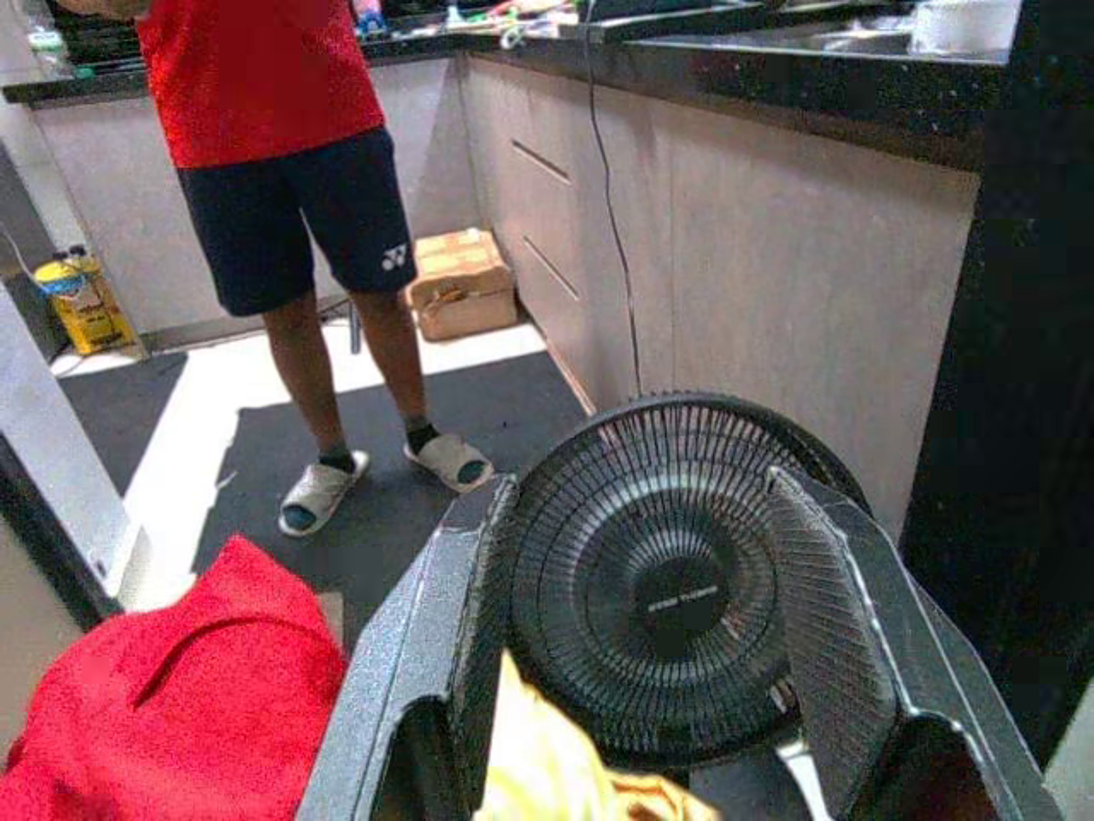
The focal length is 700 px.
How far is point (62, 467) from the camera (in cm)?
107.0
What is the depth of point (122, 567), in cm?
117.3
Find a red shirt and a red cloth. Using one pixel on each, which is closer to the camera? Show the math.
Red shirt: pixel (252, 77), depth ≈ 99.4 cm
Red cloth: pixel (183, 710), depth ≈ 30.1 cm
Depths: 30.1 < 99.4
Closer to the camera: red cloth
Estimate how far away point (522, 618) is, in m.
0.560
